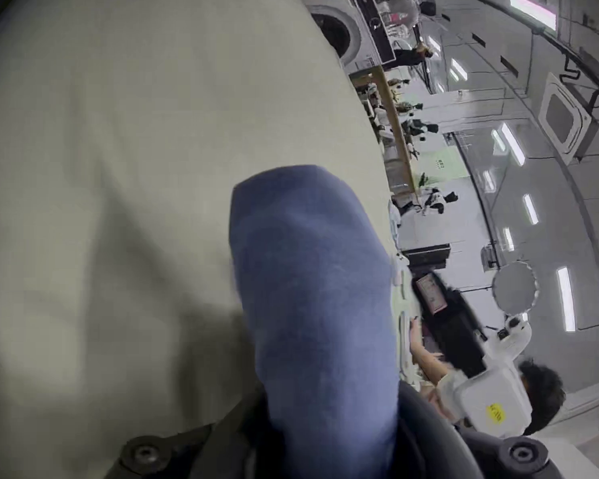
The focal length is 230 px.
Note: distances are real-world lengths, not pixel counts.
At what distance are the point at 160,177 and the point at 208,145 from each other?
0.047m

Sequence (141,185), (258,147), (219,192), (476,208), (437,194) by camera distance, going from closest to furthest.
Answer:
(141,185) < (219,192) < (258,147) < (437,194) < (476,208)

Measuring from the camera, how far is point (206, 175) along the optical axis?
0.462 feet

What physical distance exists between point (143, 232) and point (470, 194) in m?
6.518

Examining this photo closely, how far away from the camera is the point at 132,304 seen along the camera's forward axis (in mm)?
85

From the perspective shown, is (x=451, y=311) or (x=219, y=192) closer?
(x=219, y=192)

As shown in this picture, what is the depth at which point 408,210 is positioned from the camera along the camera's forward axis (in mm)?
4115

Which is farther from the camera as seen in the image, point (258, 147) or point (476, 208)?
point (476, 208)

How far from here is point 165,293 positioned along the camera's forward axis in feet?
0.335

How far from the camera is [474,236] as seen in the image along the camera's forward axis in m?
4.379

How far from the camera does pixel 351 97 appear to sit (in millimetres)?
759

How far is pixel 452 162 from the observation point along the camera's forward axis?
4332mm

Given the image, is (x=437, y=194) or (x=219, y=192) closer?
(x=219, y=192)

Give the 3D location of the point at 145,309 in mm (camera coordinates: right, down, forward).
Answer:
(-74, 30, 90)

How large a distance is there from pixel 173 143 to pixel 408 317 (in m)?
1.003

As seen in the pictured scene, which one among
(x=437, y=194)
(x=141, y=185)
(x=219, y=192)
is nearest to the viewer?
(x=141, y=185)

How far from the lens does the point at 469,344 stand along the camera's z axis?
0.179m

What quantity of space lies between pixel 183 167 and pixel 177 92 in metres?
0.057

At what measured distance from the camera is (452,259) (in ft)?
14.586

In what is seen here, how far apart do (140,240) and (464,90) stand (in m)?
7.981

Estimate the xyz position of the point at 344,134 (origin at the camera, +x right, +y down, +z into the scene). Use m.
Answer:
(0.099, -0.251, 0.500)

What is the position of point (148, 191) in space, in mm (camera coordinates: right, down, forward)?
(-80, -27, 104)
